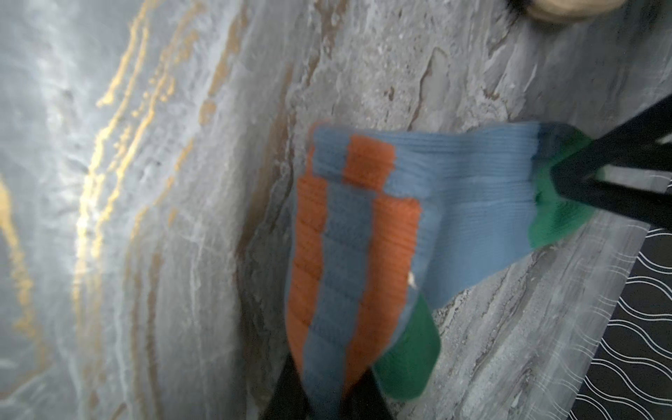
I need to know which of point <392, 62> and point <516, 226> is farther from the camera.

point <516, 226>

